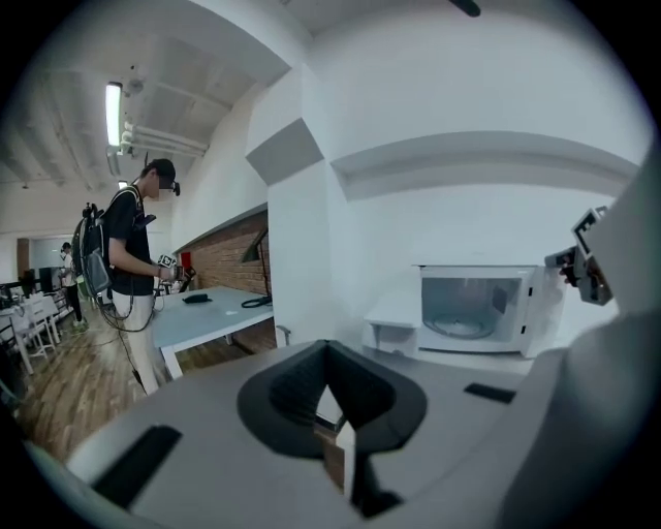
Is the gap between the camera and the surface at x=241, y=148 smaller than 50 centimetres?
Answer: no
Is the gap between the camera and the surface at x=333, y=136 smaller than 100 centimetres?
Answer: yes
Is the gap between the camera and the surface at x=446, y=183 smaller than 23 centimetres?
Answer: no
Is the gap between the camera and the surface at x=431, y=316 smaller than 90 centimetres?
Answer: yes
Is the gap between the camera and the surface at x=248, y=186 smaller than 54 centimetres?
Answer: no
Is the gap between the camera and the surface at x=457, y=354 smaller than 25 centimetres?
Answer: no
